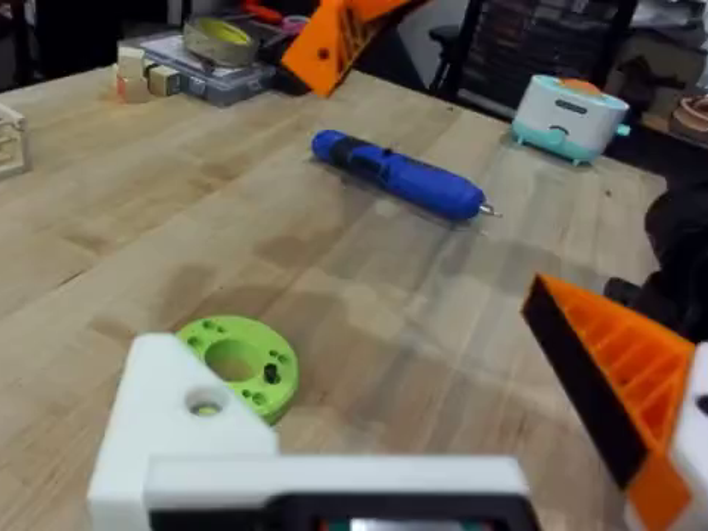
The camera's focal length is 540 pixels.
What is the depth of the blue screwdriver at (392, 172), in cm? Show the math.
Real size ≈ 22.9 cm
Opposite edges: (312, 140), (499, 215)
Size in pixels = sqrt((499 - 312)^2 + (215 - 140)^2) = 201 px
Depth = focal length * real size / size in pixels = 540 * 22.9 / 201 = 61.5 cm
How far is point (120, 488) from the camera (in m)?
0.092
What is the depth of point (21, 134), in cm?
49.7
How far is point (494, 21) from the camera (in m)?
1.663
